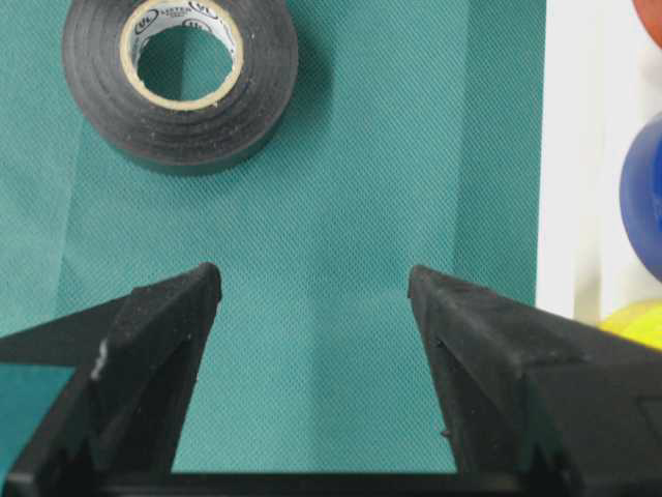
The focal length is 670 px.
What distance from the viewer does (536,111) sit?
23.6 centimetres

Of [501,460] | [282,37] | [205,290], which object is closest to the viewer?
[501,460]

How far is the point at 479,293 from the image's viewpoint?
0.415 ft

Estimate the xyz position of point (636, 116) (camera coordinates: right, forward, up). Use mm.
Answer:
(111, 241, 51)

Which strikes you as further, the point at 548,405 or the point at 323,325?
the point at 323,325

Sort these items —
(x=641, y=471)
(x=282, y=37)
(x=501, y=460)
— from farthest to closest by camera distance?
1. (x=282, y=37)
2. (x=501, y=460)
3. (x=641, y=471)

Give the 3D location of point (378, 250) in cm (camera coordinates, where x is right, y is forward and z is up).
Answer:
(1.7, 22.5, 0.3)

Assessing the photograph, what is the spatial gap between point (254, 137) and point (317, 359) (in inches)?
2.90

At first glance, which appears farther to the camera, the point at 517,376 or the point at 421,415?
the point at 421,415

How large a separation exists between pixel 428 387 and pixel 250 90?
0.11 m

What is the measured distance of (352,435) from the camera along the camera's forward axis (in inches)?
8.60

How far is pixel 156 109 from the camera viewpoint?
7.85 inches

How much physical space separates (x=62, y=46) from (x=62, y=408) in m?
0.15

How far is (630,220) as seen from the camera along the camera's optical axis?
0.759ft

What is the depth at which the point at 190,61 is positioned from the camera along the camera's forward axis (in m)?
0.22

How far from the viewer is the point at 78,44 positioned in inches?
7.78

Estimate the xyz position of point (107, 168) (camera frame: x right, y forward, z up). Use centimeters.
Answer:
(-7.0, 21.4, 2.9)

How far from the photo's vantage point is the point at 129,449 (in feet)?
0.38

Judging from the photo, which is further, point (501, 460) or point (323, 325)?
point (323, 325)

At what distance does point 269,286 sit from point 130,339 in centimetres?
11.9

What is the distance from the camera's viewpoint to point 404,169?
22.8cm

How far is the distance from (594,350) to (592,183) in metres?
0.16

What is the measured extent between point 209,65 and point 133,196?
0.05m
